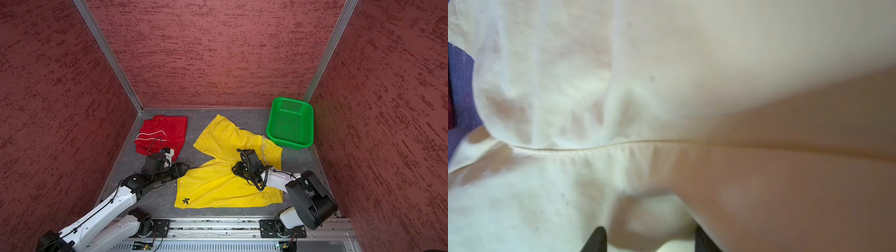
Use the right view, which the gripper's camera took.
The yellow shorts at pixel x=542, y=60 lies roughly 9.2 cm from the fingertips.
